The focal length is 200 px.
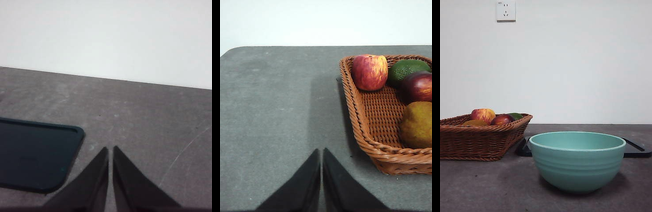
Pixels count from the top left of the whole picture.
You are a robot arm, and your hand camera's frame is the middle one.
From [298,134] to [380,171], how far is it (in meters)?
0.131

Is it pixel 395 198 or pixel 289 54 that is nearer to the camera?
pixel 395 198

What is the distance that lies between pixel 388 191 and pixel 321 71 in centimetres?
35.9

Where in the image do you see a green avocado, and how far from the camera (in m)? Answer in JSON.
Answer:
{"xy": [407, 70], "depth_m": 0.384}

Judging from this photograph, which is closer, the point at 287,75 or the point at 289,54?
the point at 287,75

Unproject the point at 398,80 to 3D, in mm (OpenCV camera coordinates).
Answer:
(140, -49, 394)

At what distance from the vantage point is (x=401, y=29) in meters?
0.689

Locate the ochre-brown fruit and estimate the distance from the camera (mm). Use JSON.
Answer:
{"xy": [423, 125], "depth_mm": 249}

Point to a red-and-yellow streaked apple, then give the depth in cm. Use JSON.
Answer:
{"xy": [370, 72], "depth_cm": 37.0}

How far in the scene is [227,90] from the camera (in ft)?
1.398

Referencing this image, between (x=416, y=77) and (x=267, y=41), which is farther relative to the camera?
(x=267, y=41)

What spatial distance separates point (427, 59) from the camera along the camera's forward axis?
42.1cm

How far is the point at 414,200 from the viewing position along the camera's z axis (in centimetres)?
22.4

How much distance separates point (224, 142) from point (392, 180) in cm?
23.7

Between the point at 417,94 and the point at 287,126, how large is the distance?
0.220 m

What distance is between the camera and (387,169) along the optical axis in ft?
0.767

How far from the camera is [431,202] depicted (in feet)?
0.731

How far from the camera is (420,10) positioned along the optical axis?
2.166 feet

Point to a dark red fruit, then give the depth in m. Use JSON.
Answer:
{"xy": [422, 87], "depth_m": 0.332}

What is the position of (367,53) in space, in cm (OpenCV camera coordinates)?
(13.4, -17.0, 64.9)

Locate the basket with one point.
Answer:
[371,133]

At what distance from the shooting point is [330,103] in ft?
1.278
